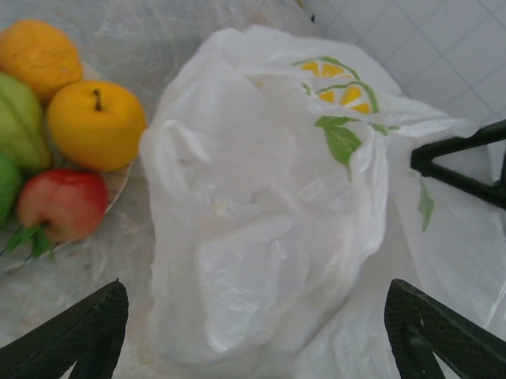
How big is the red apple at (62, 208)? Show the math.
Real size ≈ 5.7 cm
Endpoints: (62, 169), (62, 242)
Size in pixels = 242 - 169 = 73 px
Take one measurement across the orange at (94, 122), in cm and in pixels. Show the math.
Real size ≈ 7.6 cm
Endpoints: (80, 166), (108, 82)
Size in pixels = √((108 - 80)² + (166 - 82)²) = 89 px
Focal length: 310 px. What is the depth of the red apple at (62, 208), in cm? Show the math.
Distance from the camera = focal length × real size / size in pixels = 310 × 5.7 / 73 = 24.2 cm
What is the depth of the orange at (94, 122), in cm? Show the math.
Distance from the camera = focal length × real size / size in pixels = 310 × 7.6 / 89 = 26.5 cm
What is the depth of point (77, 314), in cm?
7.2
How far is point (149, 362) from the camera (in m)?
0.25
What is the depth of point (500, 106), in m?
0.53
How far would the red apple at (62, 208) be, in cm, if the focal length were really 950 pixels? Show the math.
Distance from the camera = focal length × real size / size in pixels = 950 × 5.7 / 73 = 74.2 cm
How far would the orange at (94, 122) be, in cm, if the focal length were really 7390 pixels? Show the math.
Distance from the camera = focal length × real size / size in pixels = 7390 × 7.6 / 89 = 631.1 cm
